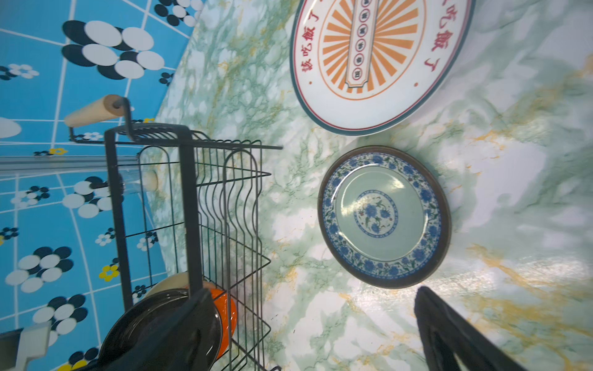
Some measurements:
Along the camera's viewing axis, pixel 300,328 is 34.7 centimetres out.
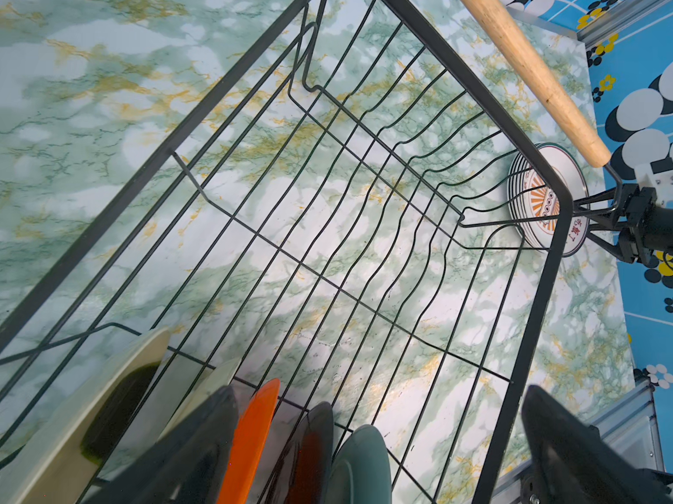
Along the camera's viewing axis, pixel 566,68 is 51.8 centimetres out.
